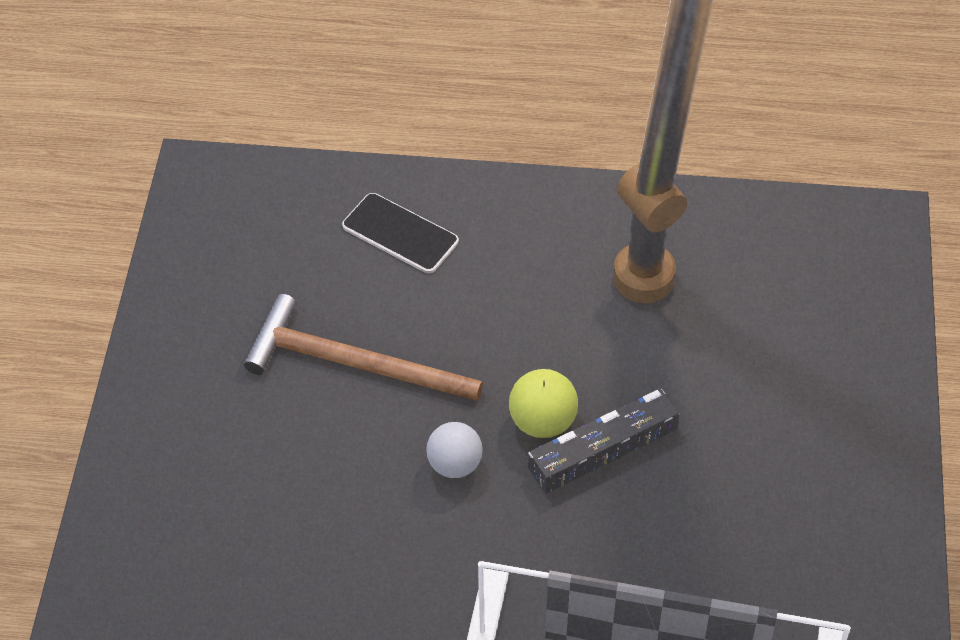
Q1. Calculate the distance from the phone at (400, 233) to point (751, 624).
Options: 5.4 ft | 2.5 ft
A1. 2.5 ft

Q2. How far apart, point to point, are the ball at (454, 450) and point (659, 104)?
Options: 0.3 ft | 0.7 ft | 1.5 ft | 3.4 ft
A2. 1.5 ft

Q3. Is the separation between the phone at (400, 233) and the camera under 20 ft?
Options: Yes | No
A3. Yes

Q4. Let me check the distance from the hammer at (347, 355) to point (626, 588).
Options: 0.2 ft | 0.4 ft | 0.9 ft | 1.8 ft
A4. 1.8 ft

